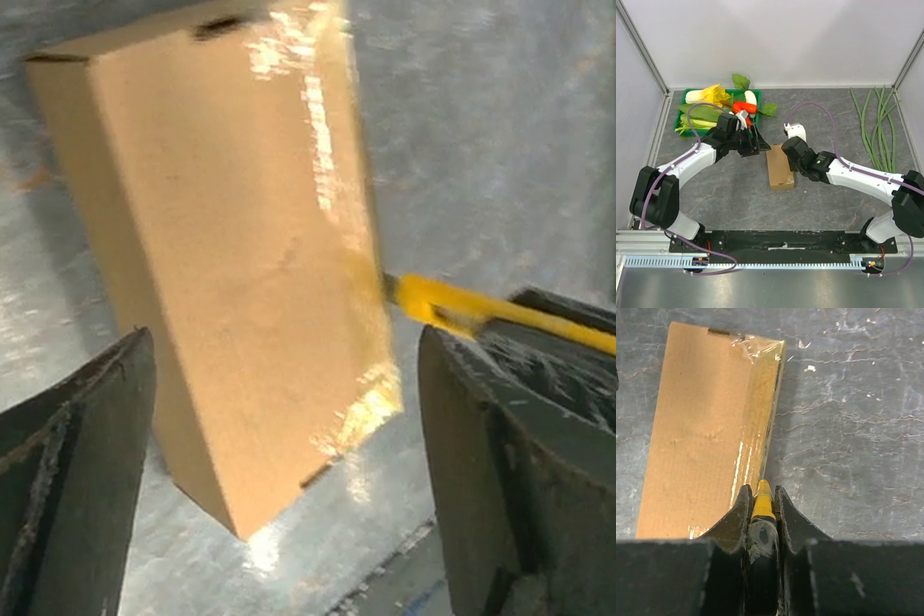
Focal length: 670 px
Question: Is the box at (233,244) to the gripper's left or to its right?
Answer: left

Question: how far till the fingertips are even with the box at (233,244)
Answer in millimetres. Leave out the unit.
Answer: 61

